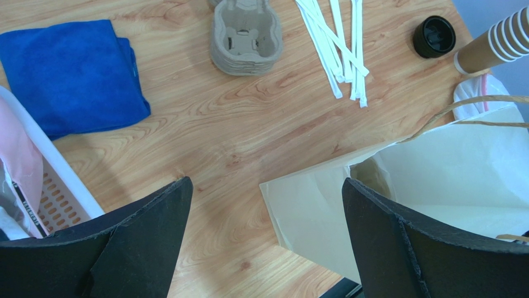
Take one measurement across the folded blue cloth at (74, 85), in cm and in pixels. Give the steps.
Physical span ≈ 16.8 cm
Opposite edges: (64, 23), (83, 133)
Span in pixels = √((83 - 64)² + (133 - 23)²) = 112 px
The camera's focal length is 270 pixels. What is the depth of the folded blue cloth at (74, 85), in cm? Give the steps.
Distance = focal length · physical span / span in pixels = 270 · 16.8 / 112 = 40.5 cm
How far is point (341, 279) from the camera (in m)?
0.475
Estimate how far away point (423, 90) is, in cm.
60.1
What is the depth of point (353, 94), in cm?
54.4
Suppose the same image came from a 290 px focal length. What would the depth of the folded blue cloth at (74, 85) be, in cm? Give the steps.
Distance = focal length · physical span / span in pixels = 290 · 16.8 / 112 = 43.5 cm
